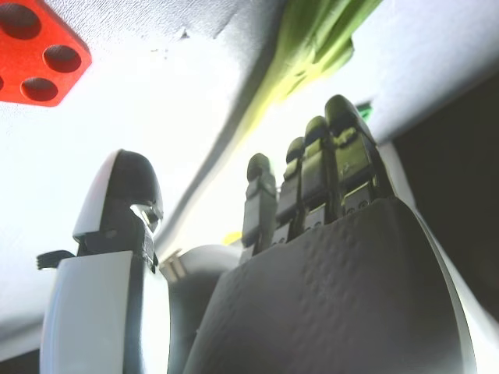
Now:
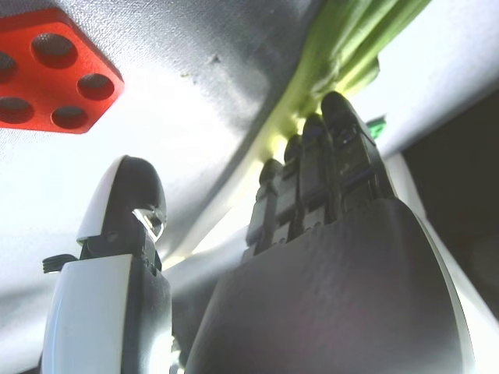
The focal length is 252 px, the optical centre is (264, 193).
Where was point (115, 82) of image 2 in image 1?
[82, 55]
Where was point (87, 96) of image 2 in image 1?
[55, 68]
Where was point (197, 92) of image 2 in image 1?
[169, 67]
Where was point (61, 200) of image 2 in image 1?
[41, 176]
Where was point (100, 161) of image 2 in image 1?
[75, 137]
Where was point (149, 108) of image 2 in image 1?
[120, 83]
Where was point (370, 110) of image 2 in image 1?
[354, 94]
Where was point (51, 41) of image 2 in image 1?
[15, 12]
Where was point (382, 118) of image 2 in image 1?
[368, 103]
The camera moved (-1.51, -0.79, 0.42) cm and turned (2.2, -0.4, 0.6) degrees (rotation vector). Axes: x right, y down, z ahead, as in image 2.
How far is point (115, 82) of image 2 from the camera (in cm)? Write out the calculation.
Same point in image 1: (82, 55)
Lens distortion: small
Without the rotation = (82, 55) rotated by (-2.2, 0.4, -0.6) degrees = (87, 70)
Disparity in x = 87 - 115 = -28 px
Pixels from centre = 87 - 264 = -177 px
Depth = (focal length * move right - pixels from centre * move ahead) / disparity = (252 * (-1.51) - (-177) * 0.42) / (-28) = (-380.52 - (-74.34)) / (-28) = -306.18 / (-28) = 10.9 cm
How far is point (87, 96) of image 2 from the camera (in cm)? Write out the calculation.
Same point in image 1: (55, 68)
Lens distortion: small
Without the rotation = (55, 68) rotated by (-2.2, 0.4, -0.6) degrees = (60, 83)
Disparity in x = 60 - 87 = -27 px
Pixels from centre = 60 - 264 = -204 px
Depth = (focal length * move right - pixels from centre * move ahead) / disparity = (252 * (-1.51) - (-204) * 0.42) / (-27) = (-380.52 - (-85.68)) / (-27) = -294.84 / (-27) = 10.9 cm
